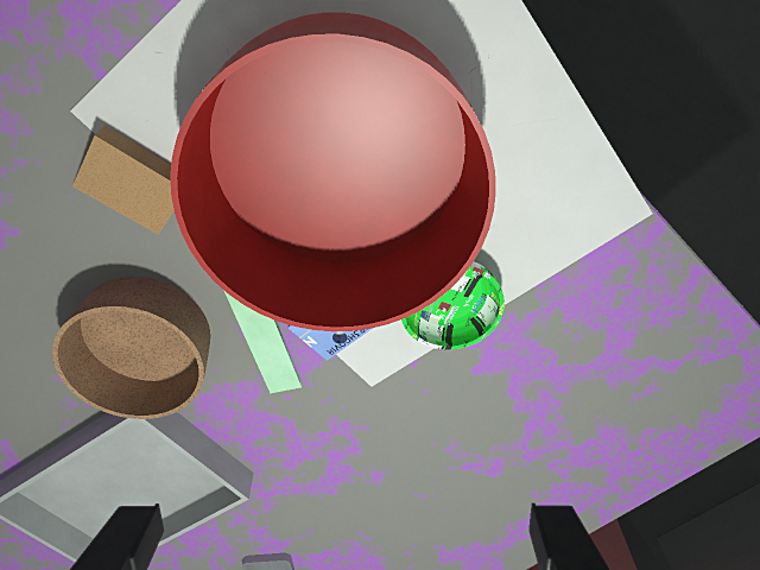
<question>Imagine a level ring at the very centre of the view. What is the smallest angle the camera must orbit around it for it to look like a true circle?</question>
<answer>About 33°</answer>
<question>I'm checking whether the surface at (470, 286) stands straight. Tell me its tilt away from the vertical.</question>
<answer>About 90°</answer>
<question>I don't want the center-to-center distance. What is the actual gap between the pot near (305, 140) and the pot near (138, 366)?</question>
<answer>About 9.0 cm</answer>
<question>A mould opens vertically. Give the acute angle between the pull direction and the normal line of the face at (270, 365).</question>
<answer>About 0°</answer>
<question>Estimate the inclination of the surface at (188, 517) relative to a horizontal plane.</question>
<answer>About 90°</answer>
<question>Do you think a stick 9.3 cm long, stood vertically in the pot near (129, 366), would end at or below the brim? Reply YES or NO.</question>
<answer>NO</answer>
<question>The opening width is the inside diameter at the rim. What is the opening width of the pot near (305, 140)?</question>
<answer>About 22.1 cm</answer>
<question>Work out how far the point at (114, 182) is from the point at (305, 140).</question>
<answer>About 16.6 cm</answer>
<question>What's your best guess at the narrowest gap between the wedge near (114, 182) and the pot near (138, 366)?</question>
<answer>About 4.9 cm</answer>
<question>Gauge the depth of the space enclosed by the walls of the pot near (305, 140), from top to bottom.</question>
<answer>About 9.4 cm</answer>
